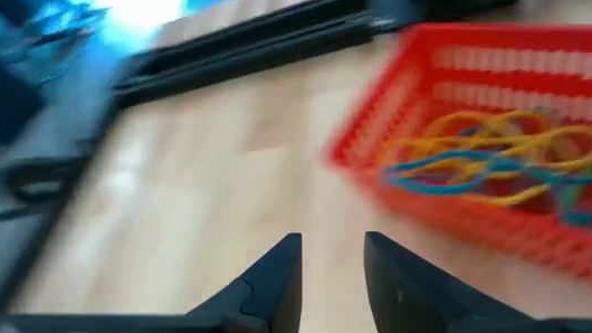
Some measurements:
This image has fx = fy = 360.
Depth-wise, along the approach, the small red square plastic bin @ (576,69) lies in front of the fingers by 9 cm.
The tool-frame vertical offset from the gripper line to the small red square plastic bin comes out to 5 cm up.
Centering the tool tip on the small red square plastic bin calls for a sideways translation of 13 cm to the right.
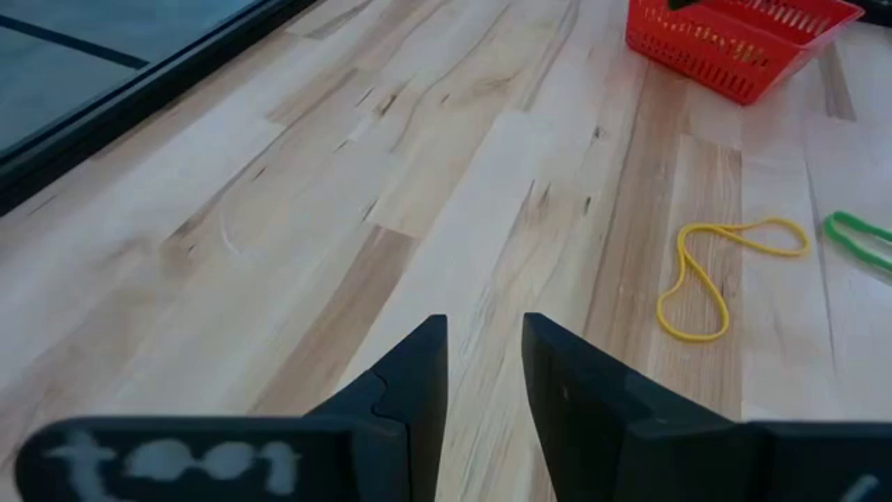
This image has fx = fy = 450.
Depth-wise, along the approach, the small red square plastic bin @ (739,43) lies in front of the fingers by 28 cm.
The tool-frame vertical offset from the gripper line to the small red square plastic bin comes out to 9 cm up.
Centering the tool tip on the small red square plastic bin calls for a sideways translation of 21 cm to the right.
